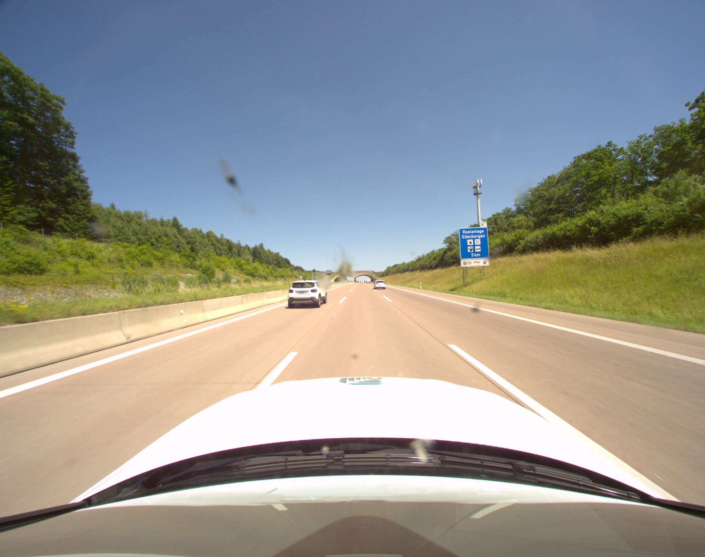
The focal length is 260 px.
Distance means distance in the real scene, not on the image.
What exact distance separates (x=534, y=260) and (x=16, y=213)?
70.5 metres

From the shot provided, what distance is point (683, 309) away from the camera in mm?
9755

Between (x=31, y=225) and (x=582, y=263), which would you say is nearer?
(x=582, y=263)

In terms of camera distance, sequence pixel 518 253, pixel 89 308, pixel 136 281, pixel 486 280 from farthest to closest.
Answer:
pixel 136 281, pixel 518 253, pixel 486 280, pixel 89 308

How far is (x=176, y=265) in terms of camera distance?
56.0m

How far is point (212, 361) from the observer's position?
5.07m

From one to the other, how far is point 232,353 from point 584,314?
12.6m

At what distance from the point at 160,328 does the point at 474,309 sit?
12.6 meters

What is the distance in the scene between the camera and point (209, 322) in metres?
10.0

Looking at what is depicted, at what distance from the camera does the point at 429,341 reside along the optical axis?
256 inches

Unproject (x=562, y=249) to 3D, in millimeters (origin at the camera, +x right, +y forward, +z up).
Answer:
(20703, 26571, 2735)

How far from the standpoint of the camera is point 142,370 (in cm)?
468

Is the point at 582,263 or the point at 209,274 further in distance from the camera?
the point at 209,274

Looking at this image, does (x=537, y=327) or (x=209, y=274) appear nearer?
(x=537, y=327)

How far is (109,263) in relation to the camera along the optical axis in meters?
40.6

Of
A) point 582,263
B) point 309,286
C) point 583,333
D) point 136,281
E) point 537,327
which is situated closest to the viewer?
point 583,333

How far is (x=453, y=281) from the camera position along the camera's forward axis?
125 feet

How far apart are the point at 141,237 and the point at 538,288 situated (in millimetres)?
87137

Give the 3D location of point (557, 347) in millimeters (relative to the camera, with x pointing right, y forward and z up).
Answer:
(4237, 5583, -1485)

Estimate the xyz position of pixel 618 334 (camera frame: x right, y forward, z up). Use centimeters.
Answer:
(674, 681, -147)

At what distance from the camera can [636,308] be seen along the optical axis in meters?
11.0

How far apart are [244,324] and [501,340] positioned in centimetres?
810

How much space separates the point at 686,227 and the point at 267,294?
2629 centimetres
